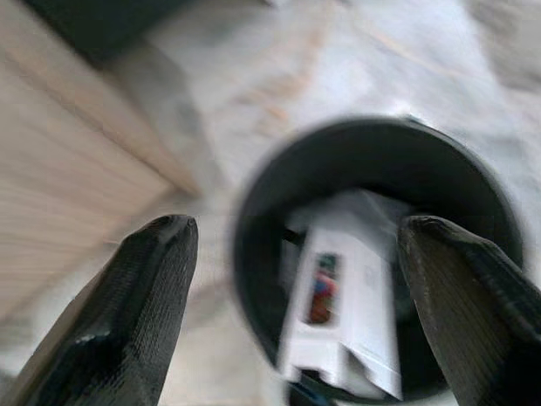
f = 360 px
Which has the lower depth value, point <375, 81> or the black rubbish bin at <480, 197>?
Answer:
Looks like the black rubbish bin at <480, 197>.
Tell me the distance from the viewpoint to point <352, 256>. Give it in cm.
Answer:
Its depth is about 40.7 cm.
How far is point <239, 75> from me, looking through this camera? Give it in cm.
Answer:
Estimated at 76.2 cm.
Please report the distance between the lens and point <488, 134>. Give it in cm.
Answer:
61.2 cm.
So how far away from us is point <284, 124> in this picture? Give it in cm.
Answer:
Close to 70.9 cm.
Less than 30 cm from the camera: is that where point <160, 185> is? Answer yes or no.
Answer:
No
